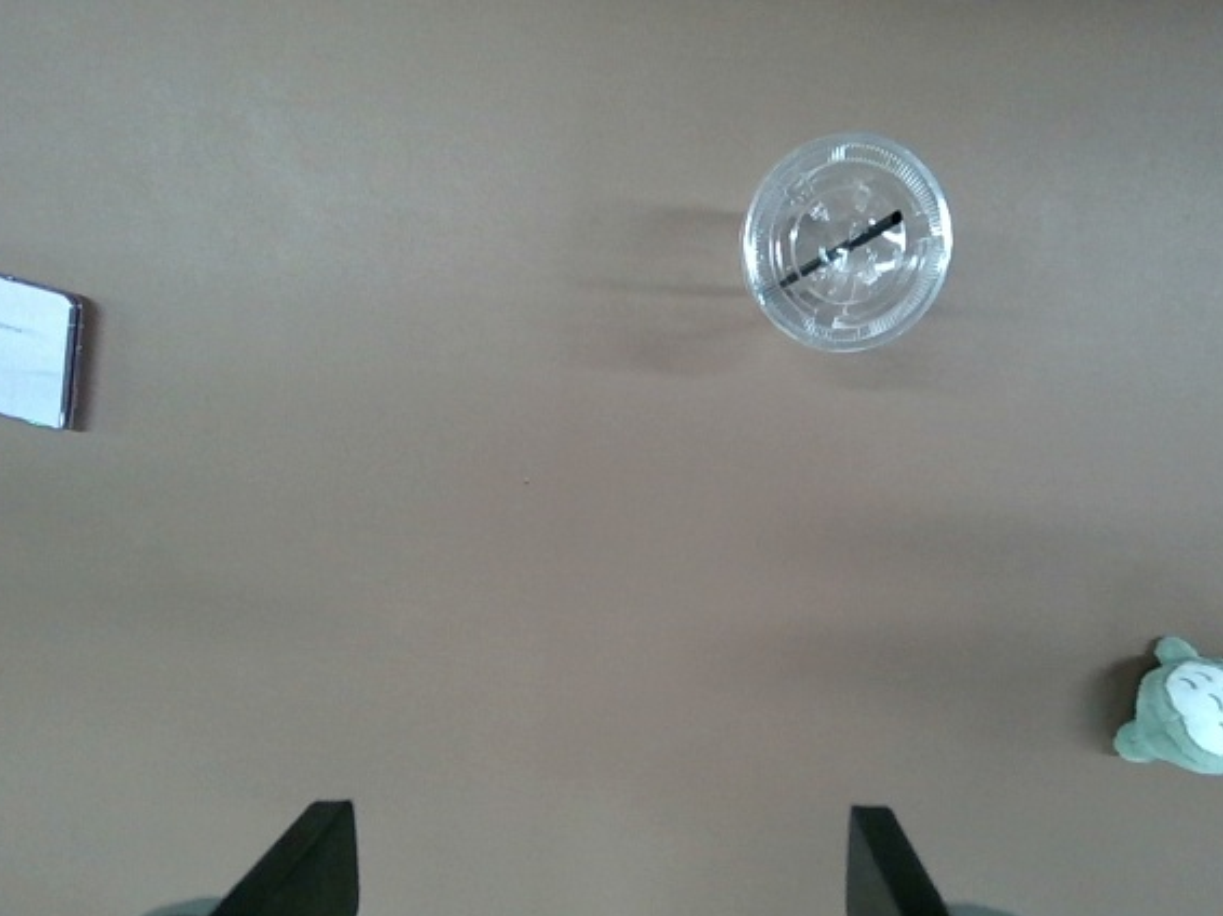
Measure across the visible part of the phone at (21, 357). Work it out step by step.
Real size ≈ 8.4 cm
Edges: (18, 417), (27, 283)
Apparent size = √((27 - 18)² + (417 - 283)²) = 134 px
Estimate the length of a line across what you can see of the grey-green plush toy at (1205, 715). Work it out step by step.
Real size ≈ 7.5 cm
Edges: (1195, 770), (1216, 660)
Apparent size = √((1216 - 1195)² + (770 - 660)²) = 112 px
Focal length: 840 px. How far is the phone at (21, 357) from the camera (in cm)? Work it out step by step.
Depth = focal length × real size / apparent size = 840 × 8.4 / 134 = 52.7 cm
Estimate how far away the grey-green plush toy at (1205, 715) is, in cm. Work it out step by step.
Depth = focal length × real size / apparent size = 840 × 7.5 / 112 = 56.2 cm
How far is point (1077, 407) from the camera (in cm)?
55.3
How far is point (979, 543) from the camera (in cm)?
57.3
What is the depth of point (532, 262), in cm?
52.6
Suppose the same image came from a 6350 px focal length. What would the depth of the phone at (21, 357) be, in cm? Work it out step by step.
Depth = focal length × real size / apparent size = 6350 × 8.4 / 134 = 398.1 cm
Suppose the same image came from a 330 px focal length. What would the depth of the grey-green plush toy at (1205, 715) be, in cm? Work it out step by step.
Depth = focal length × real size / apparent size = 330 × 7.5 / 112 = 22.1 cm
